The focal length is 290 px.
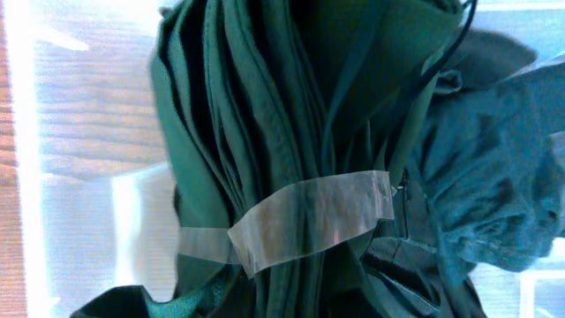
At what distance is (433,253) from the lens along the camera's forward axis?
186 millimetres

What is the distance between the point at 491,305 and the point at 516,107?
0.553ft

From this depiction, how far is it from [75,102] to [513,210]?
325 millimetres

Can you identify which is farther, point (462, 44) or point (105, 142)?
point (105, 142)

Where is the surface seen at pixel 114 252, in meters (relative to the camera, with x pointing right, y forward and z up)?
(-0.149, 0.249, -0.081)

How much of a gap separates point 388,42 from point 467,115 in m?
0.10

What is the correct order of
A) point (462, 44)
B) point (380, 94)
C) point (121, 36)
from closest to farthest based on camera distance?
point (380, 94) < point (462, 44) < point (121, 36)

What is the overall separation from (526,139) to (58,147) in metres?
0.35

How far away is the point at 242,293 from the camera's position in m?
0.06

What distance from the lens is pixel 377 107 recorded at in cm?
11.3

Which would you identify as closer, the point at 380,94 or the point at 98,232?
the point at 380,94

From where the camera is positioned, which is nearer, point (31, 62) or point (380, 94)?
point (380, 94)

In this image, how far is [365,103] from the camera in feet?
0.36

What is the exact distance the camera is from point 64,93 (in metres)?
0.24

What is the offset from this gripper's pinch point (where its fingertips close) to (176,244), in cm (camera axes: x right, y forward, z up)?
(-9.3, 15.2, -3.9)

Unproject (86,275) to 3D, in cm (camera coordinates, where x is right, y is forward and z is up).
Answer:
(-17.5, 25.1, -10.2)

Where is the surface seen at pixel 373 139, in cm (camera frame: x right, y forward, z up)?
(3.6, 11.6, 0.8)

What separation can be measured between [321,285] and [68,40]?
0.949ft

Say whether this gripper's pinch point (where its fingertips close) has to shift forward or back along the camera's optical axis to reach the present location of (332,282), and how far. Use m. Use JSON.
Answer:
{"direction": "back", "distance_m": 0.028}

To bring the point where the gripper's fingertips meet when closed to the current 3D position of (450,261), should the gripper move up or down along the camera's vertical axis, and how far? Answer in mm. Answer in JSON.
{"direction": "down", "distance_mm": 32}

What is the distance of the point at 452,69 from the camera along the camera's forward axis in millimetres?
171

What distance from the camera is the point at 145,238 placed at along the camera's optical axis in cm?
24.8

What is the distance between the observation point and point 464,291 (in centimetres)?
20.6

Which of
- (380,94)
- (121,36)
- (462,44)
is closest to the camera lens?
(380,94)

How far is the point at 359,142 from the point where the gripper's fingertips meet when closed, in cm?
5.3

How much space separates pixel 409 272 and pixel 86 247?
26.4 cm

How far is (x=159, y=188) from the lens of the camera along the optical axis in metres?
0.24
